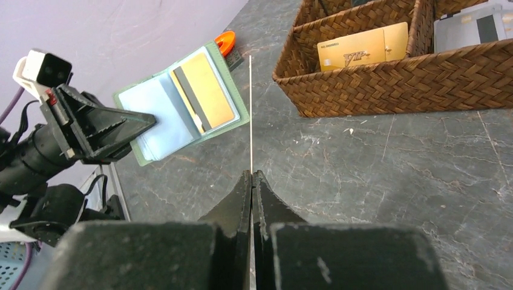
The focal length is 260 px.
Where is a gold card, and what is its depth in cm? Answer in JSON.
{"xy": [357, 49], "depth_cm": 32.5}
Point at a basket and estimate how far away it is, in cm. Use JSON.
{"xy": [458, 80], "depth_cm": 21.7}
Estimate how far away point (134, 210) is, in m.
0.505
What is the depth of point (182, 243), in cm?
3.3
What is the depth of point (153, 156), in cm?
31.9
